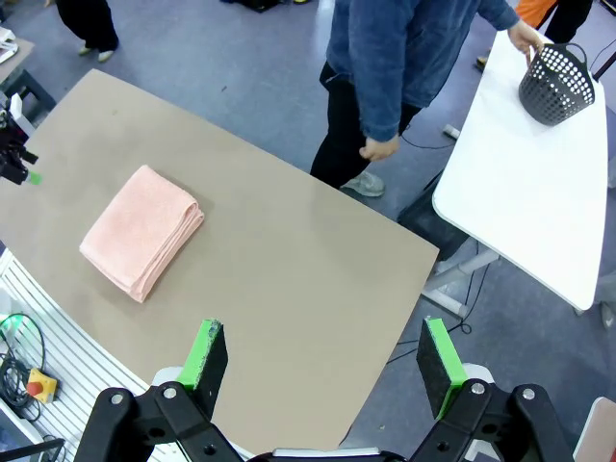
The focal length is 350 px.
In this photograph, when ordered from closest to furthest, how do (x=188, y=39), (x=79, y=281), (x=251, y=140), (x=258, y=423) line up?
(x=258, y=423) < (x=79, y=281) < (x=251, y=140) < (x=188, y=39)

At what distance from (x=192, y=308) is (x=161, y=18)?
8.398 ft

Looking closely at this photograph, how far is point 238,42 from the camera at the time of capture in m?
2.105

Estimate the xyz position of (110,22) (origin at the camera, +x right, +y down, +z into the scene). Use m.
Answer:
(-1.381, -1.486, 1.799)

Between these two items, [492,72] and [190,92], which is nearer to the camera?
[492,72]

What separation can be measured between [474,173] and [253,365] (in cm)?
73.4

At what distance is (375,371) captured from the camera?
0.682m

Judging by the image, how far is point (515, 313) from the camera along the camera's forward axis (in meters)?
1.623

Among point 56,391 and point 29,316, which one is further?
point 29,316

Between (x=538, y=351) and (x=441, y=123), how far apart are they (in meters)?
1.482

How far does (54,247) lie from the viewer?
712mm

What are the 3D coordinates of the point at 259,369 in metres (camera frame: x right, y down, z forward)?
(-0.102, 0.269, 0.669)

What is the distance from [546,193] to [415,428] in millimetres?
1207

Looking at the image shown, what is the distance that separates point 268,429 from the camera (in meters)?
0.629

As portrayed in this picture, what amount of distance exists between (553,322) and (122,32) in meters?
3.615

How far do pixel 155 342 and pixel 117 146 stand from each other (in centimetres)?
51.9

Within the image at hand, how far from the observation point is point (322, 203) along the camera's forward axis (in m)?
0.793

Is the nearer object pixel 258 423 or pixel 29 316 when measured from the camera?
pixel 258 423

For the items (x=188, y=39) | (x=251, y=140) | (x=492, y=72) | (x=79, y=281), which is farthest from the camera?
(x=188, y=39)

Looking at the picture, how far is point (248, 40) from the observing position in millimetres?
2115

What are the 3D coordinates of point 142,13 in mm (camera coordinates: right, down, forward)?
(-1367, -1831, 2208)

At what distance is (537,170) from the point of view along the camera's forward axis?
2.917 ft

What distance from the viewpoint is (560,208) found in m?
0.854
